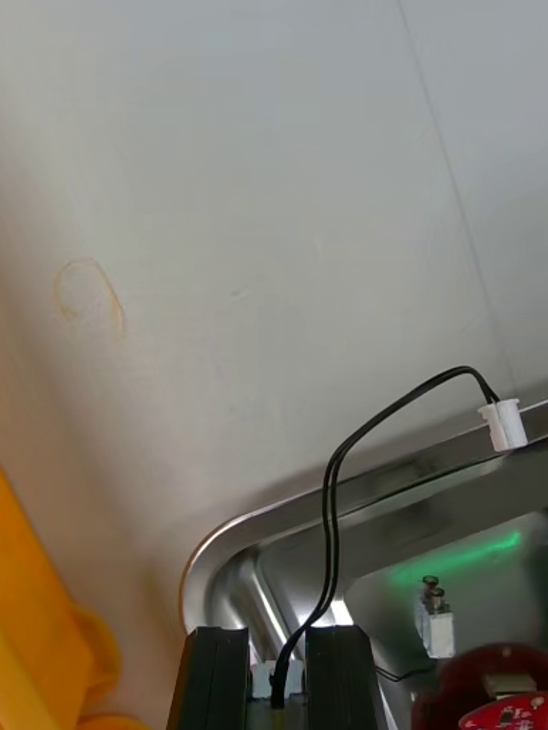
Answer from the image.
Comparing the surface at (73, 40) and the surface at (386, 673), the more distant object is the surface at (386, 673).
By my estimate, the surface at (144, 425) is twenty-two centimetres from the camera.
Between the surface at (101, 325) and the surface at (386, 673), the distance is nineteen centimetres.
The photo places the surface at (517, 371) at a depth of twenty-two centimetres.
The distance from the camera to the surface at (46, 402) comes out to twenty-two centimetres.
